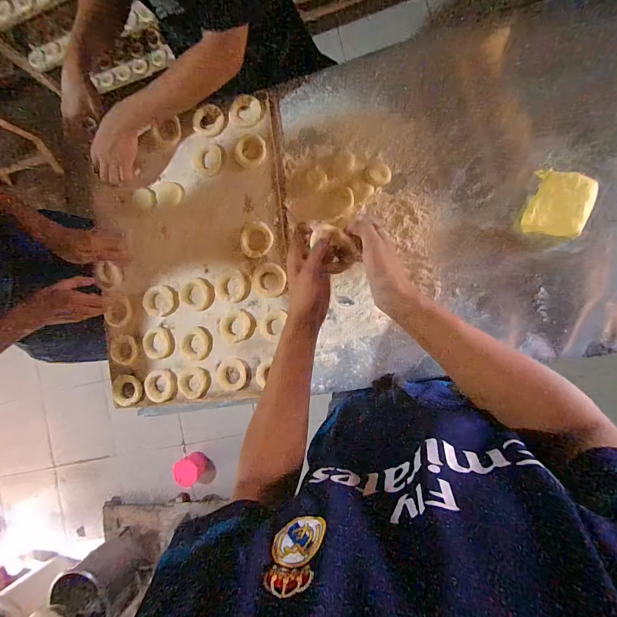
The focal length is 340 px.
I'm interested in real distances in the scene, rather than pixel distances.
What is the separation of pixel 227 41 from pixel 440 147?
449mm

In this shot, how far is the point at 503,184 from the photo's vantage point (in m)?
0.63

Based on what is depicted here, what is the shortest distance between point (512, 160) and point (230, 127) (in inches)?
21.53

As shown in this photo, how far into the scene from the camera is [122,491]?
5.897 feet

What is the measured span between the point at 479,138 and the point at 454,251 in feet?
0.70

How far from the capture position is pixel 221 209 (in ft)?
2.30

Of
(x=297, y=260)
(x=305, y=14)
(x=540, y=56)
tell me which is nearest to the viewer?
(x=297, y=260)

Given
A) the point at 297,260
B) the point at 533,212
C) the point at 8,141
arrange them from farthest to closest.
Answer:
the point at 8,141 → the point at 533,212 → the point at 297,260

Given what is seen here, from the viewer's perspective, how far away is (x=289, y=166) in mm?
696

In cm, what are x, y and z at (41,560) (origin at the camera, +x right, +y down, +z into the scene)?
(-144.3, 136.5, 185.1)

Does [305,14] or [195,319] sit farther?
[305,14]

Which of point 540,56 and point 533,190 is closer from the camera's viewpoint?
point 533,190

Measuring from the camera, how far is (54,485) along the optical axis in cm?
190.9

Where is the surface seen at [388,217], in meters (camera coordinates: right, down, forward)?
(0.152, -0.175, 0.654)

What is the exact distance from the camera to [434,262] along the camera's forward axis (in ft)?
2.12

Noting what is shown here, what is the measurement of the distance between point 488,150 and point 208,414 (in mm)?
1728

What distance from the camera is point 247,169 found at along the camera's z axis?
69.4 centimetres

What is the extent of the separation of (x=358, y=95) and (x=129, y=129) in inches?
18.34

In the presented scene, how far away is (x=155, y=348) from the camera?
2.393ft

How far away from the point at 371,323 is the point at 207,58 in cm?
60.6

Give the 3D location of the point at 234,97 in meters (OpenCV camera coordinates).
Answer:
(-0.149, -0.424, 0.689)

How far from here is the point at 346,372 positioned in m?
0.67

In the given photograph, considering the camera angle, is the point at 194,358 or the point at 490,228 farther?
the point at 194,358
